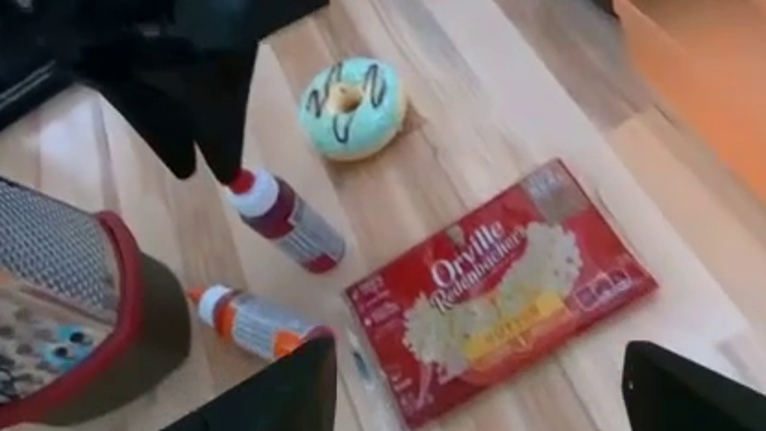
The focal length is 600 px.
What lateral direction should the gripper take to approach the bottle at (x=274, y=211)?
left

With fingertips that can travel 13 in in a straight line, would the gripper fail to reach the popcorn packet?
no

Could you check whether the teal-iced donut is right or left of the gripper in this image?
left

So if the arm pushes the gripper 30 in forward, do the fingertips end up past the teal-iced donut or not?
yes

In this photo, which way must the teal-iced donut travel vertically to reach the popcorn packet: up or down?
down

To get to the teal-iced donut, what vertical direction in the photo does the bottle need to move in?
up

